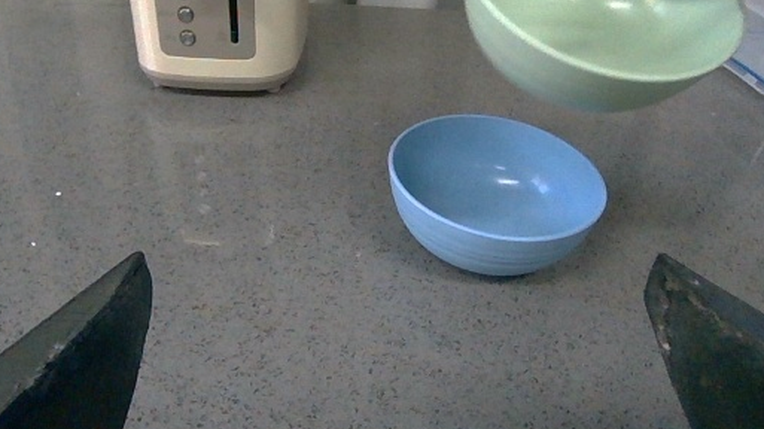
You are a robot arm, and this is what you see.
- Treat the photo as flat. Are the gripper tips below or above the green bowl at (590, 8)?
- Below.
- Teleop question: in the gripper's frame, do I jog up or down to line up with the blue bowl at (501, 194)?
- Down.
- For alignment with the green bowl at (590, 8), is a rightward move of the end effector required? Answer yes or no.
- yes
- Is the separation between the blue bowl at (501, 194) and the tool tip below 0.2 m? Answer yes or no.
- no
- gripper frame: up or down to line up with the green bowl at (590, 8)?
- Down.
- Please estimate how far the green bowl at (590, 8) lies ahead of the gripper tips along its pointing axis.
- About 0.292 m.
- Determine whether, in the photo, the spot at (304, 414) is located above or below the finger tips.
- Below.
